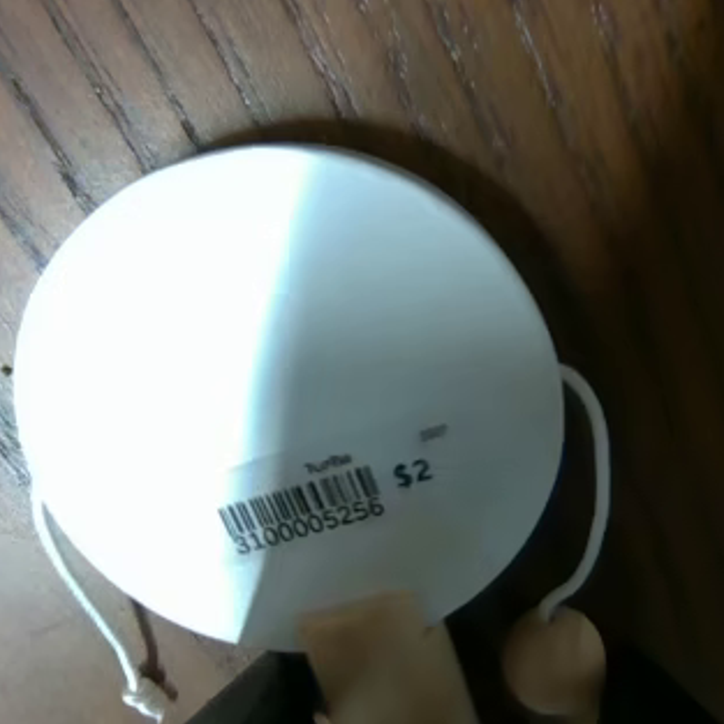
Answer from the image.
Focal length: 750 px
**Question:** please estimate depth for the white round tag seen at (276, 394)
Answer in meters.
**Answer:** Approximately 0.068 meters

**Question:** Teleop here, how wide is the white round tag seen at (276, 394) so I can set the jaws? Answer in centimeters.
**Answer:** Approximately 5.0 centimeters

